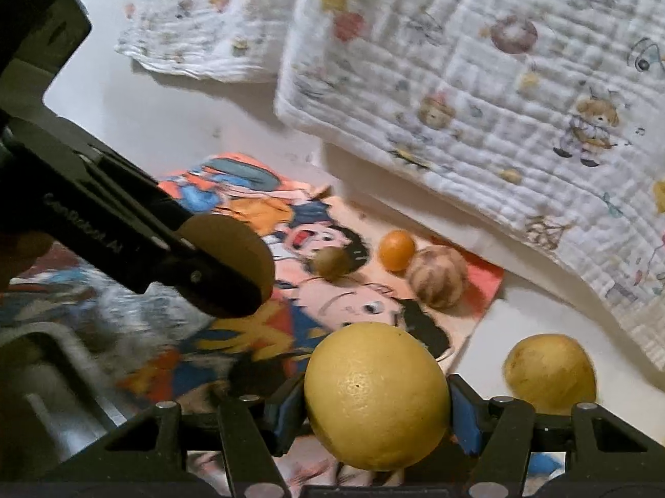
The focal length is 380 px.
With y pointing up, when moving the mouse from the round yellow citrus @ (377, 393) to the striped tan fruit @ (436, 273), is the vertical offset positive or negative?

positive

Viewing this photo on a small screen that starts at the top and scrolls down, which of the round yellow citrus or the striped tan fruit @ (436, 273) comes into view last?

the round yellow citrus

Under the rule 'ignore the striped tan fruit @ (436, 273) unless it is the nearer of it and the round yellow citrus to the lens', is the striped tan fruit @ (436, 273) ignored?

yes

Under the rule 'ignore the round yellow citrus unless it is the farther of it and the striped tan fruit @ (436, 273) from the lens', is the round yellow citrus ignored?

yes

